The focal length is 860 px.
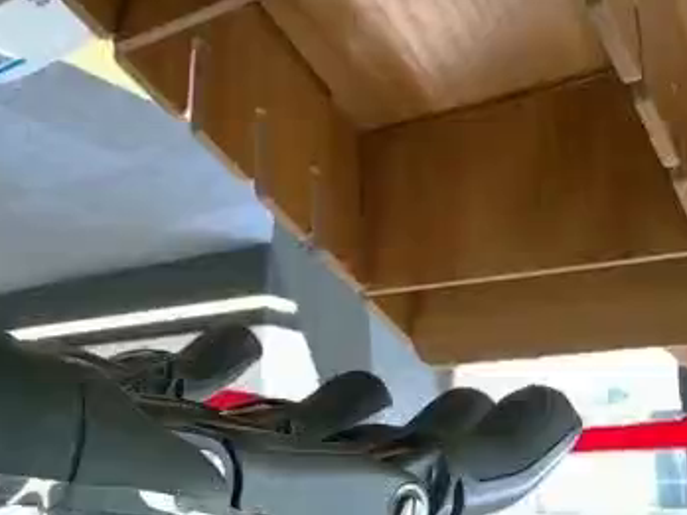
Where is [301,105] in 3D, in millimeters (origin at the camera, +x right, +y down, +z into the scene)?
(-12, -44, 241)

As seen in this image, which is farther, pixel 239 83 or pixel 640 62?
pixel 239 83

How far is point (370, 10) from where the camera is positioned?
223mm

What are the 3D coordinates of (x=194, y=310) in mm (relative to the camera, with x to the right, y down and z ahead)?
(-623, 217, 3624)

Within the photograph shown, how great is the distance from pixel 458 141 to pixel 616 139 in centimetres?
4.6

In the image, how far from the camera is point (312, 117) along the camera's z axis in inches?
9.66

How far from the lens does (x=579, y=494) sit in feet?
11.666

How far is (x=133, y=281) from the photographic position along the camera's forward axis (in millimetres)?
3845

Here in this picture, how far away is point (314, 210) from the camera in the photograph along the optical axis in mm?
238

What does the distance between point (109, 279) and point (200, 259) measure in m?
0.519

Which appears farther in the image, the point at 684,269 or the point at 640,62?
the point at 684,269

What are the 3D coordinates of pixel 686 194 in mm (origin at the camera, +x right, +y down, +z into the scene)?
(76, -14, 187)

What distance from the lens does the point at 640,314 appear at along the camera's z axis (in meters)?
0.228

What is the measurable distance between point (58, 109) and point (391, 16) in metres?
2.201

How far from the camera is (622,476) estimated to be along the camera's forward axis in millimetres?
3481

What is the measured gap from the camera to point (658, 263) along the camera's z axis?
228mm

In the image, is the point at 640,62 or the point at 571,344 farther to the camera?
the point at 571,344

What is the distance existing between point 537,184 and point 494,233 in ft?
0.057

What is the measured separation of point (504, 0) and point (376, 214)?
74mm

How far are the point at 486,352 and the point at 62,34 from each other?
0.175m

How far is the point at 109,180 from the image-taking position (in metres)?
2.795
